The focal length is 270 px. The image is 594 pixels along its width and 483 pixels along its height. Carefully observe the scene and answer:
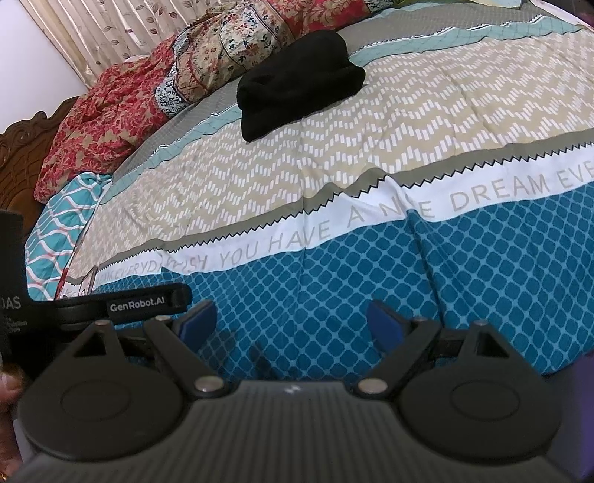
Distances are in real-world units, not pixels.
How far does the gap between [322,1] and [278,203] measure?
0.61m

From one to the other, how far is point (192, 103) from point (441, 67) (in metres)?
0.65

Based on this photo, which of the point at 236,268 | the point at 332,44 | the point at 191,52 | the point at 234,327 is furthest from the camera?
the point at 191,52

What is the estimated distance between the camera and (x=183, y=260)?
0.32 metres

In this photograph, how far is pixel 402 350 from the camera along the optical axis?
70 mm

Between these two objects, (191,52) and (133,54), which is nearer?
(191,52)

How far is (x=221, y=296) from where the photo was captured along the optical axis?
256 mm

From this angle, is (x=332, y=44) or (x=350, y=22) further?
(x=350, y=22)

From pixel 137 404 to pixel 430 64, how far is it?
44.1 cm

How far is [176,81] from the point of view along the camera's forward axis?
65.6cm

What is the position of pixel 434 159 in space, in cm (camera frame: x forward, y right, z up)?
(21.1, 12.6, 6.9)

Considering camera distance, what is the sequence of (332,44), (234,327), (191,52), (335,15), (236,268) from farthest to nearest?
(191,52) > (335,15) > (332,44) > (236,268) > (234,327)

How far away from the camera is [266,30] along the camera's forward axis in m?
0.55

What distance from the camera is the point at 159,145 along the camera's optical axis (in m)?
0.65

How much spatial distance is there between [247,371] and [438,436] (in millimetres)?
171

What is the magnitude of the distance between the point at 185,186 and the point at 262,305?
0.951ft

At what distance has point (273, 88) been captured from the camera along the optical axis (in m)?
0.35

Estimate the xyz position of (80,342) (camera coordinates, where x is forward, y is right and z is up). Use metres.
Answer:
(0.065, -0.067, -0.033)

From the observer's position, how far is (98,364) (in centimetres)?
5.4

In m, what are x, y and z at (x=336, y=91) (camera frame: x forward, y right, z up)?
(0.341, 0.065, 0.204)

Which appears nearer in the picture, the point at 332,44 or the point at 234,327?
the point at 234,327

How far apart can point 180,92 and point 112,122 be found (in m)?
0.35

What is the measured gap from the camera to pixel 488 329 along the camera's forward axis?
7.4 centimetres
